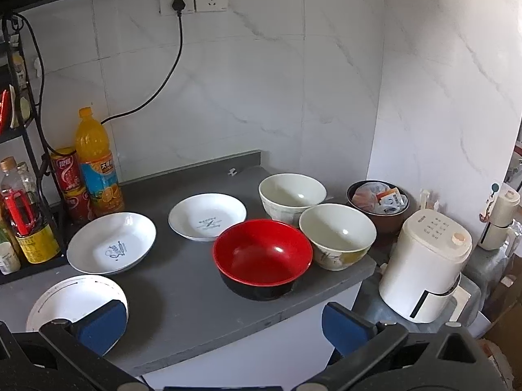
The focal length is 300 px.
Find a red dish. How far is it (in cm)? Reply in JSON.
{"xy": [261, 252], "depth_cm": 57.2}
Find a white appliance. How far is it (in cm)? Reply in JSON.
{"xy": [429, 258], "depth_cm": 59.9}
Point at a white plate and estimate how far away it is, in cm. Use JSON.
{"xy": [200, 217], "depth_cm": 71.5}
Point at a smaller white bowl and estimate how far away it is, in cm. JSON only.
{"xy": [286, 194], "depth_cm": 72.9}
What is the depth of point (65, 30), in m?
0.507
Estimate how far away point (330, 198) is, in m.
1.183
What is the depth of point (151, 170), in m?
0.809
